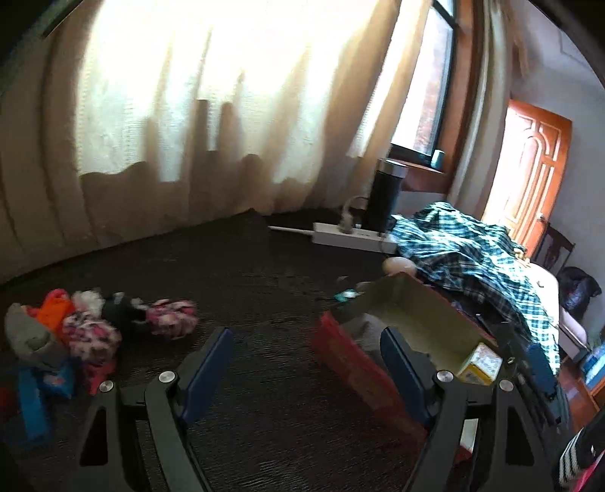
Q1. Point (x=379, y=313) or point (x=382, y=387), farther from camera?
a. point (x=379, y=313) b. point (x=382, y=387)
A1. a. point (x=379, y=313)

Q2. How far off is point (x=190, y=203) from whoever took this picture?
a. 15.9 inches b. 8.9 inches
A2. a. 15.9 inches

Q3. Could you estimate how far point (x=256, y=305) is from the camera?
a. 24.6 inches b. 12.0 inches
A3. b. 12.0 inches

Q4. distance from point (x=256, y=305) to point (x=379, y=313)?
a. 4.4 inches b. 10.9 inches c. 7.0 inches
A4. c. 7.0 inches

